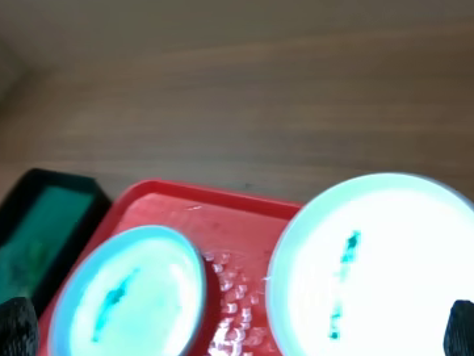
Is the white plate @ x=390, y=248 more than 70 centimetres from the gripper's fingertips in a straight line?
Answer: No.
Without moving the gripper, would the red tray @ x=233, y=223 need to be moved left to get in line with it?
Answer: No.
